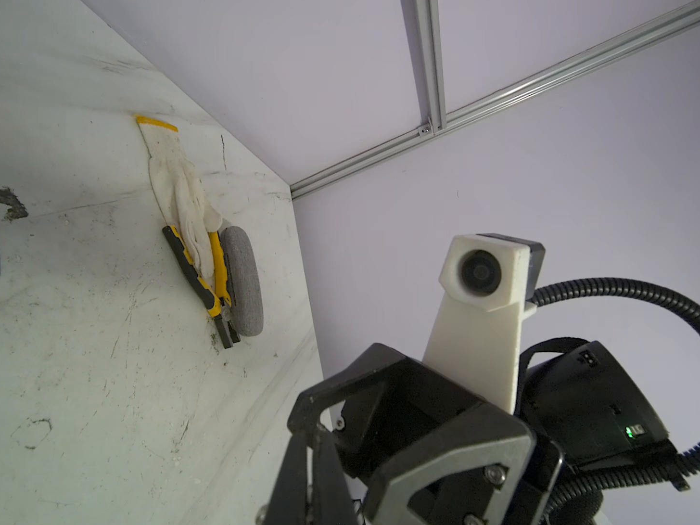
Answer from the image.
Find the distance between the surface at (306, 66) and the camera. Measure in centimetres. 56 cm.
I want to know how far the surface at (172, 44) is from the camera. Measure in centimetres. 45 cm.
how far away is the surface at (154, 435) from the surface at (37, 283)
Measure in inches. 7 in.
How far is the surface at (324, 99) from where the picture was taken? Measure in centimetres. 64 cm.
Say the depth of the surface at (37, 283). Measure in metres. 0.24 m.
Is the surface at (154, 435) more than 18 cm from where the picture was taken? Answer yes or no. Yes.
